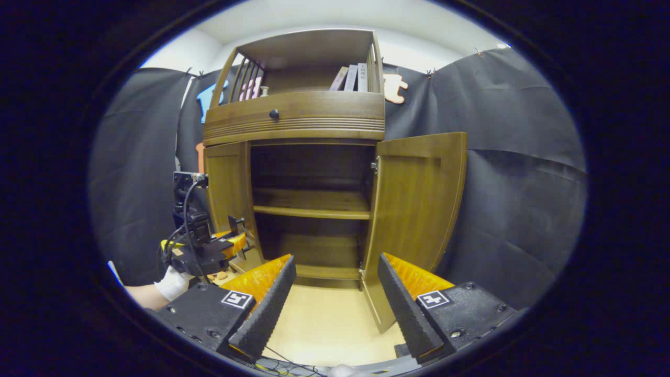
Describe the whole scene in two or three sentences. A brown cabinet with its lower doors open stands in front of black curtains, with a few books on its top level and empty space inside below. Two black and orange gripper jaws reach in from the bottom of the view. At the left, a gloved hand is next to another black and orange device.
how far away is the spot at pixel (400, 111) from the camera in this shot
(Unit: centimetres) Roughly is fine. About 94 cm.
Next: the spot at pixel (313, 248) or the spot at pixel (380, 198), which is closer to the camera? It's the spot at pixel (380, 198).
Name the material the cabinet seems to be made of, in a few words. Brown wood
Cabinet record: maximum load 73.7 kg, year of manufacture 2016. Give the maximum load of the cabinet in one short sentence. The cabinet's maximum load is 73.7 kg.
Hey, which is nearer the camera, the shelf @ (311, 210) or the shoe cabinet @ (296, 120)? Going with the shoe cabinet.
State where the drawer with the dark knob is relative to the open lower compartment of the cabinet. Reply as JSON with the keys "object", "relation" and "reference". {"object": "drawer with the dark knob", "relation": "above", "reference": "open lower compartment"}
